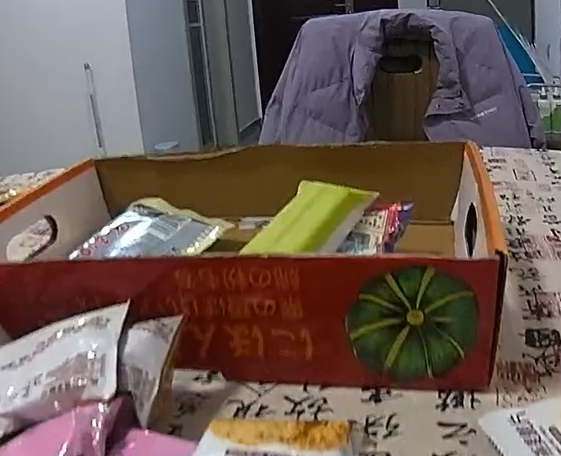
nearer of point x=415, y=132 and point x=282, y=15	Point x=415, y=132
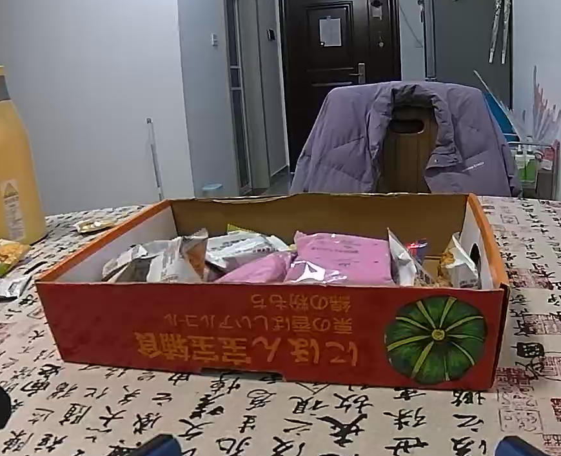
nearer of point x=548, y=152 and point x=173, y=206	Point x=173, y=206
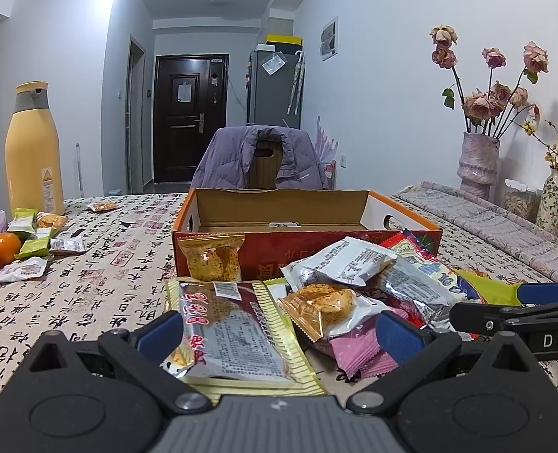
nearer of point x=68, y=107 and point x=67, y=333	Point x=67, y=333
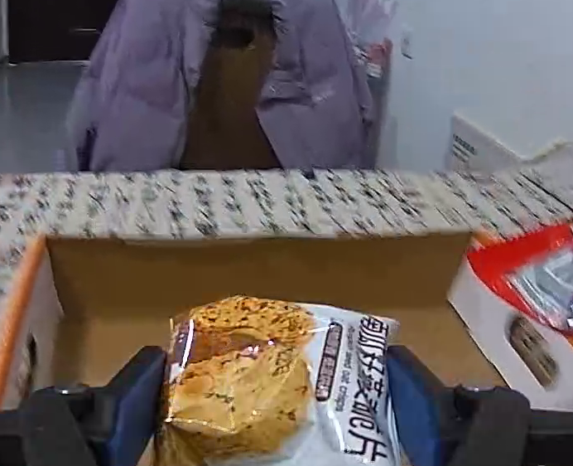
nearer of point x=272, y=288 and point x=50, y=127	Point x=272, y=288
